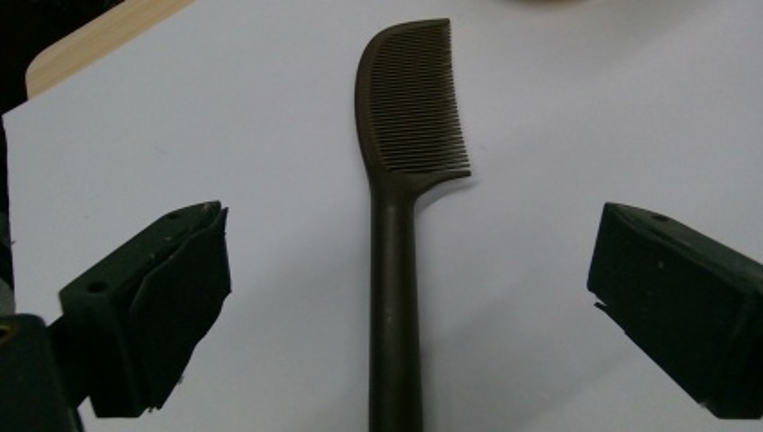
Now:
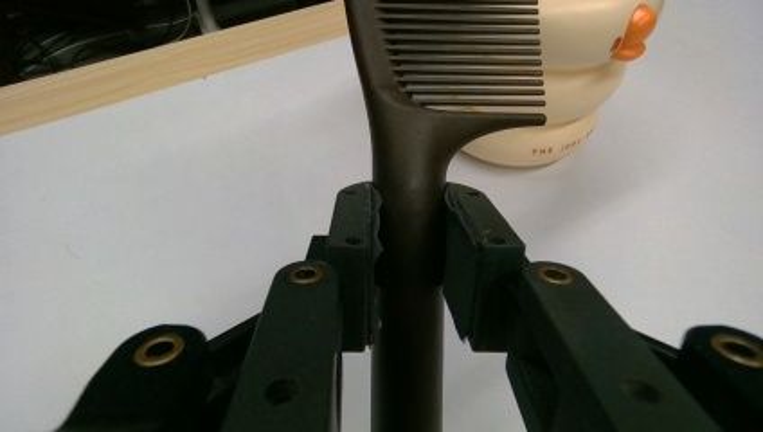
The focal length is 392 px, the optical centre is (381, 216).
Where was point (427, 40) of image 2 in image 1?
moved
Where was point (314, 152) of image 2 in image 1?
[350, 25]
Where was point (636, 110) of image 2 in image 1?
out of view
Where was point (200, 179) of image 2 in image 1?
[250, 70]
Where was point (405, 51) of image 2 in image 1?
moved
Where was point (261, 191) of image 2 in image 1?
[305, 72]
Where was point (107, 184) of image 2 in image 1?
[175, 89]
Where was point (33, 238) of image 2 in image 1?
[130, 141]
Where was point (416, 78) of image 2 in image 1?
moved
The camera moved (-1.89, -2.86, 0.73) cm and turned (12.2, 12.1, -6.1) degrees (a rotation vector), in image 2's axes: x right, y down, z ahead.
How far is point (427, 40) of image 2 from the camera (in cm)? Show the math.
Same point in image 1: it moved, so can't triangulate
Depth by eye ≈ 10.4 cm
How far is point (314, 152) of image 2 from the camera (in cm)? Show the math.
Same point in image 1: (350, 25)
Lens distortion: small
Without the rotation = (350, 25) rotated by (-12.2, -12.1, 6.1) degrees = (285, 109)
Shift in y = 109 - 152 = -43 px
Pixels from centre = 109 - 216 = -107 px
Depth = (focal length * move down - pixels from centre * move ahead) / shift = (392 * (-2.86) - (-107) * 0.73) / (-43) = (-1121.12 - (-78.11)) / (-43) = -1043.01 / (-43) = 24.3 cm
